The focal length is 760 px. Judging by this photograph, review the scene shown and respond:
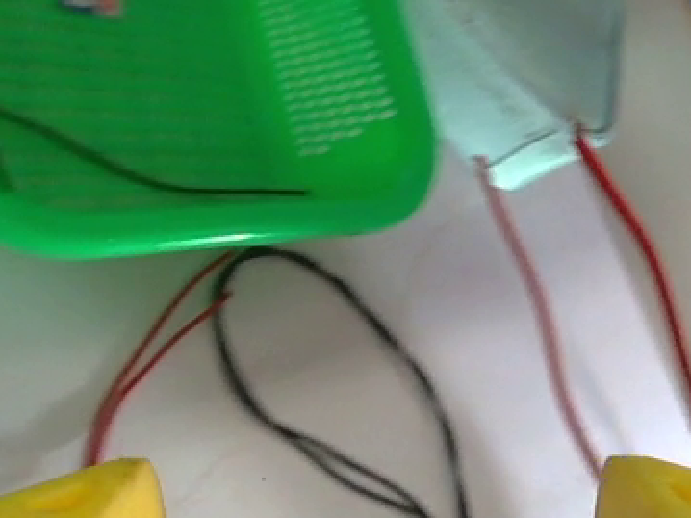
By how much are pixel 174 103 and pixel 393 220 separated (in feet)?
0.479

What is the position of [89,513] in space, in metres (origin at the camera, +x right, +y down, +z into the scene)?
(-0.026, 0.026, 0.079)

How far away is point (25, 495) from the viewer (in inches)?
3.30

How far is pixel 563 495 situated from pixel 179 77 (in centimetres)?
37.4

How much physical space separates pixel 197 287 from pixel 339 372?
0.098m

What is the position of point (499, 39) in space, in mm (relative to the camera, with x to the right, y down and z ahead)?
(103, -147, 497)

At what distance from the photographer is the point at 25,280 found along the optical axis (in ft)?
1.118

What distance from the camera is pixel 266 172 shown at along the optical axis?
0.445 metres

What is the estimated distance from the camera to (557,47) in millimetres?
544

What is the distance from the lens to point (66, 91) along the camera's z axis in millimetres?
378

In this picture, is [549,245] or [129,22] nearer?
[129,22]

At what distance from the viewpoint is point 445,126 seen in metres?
0.550

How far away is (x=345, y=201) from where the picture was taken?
1.152ft

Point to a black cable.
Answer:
[428,393]

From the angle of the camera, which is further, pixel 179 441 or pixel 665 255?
pixel 665 255

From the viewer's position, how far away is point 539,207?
24.58 inches

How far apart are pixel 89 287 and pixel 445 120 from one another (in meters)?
0.291
